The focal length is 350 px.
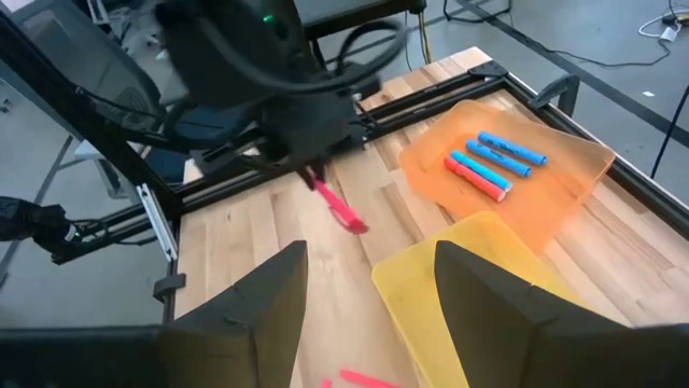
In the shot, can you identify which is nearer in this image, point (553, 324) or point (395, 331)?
point (553, 324)

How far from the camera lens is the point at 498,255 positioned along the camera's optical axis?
0.49 m

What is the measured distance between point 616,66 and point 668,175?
83.7cm

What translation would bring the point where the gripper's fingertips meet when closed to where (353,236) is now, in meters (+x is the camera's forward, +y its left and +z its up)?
(0.474, -0.010, -0.050)

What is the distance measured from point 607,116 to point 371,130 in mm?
1629

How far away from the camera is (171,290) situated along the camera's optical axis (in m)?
0.61

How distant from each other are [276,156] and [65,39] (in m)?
1.52

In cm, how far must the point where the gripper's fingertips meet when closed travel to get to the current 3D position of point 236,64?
15.2

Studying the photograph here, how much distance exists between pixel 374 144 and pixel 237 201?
303 mm

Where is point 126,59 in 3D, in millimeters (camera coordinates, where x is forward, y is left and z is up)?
(1523, 949, 601)

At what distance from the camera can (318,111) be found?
257 mm

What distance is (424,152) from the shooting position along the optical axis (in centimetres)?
62.0

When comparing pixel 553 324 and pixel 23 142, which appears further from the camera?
pixel 23 142

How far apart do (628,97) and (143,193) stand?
2208 mm

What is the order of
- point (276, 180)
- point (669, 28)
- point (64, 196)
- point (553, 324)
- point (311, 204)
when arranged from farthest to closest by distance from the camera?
point (64, 196) → point (669, 28) → point (276, 180) → point (311, 204) → point (553, 324)

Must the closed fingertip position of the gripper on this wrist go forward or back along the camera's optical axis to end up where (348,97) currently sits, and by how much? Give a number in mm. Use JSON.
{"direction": "forward", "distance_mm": 151}

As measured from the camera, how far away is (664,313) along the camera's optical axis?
39.8 cm

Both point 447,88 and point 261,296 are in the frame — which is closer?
point 261,296

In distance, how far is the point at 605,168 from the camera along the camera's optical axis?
47.3 centimetres

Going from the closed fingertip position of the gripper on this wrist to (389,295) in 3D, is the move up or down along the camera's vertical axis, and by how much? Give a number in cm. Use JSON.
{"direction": "down", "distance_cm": 12.5}

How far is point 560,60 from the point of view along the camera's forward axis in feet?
6.87

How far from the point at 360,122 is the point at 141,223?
507mm

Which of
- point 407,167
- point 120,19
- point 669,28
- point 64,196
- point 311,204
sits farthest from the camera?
point 120,19

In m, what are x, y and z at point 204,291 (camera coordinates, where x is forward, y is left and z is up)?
(0.591, 0.234, -0.163)

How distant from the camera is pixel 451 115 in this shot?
63.7 cm

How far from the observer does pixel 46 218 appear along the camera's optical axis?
675mm

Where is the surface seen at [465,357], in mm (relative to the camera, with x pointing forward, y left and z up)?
(86, -31, -40)
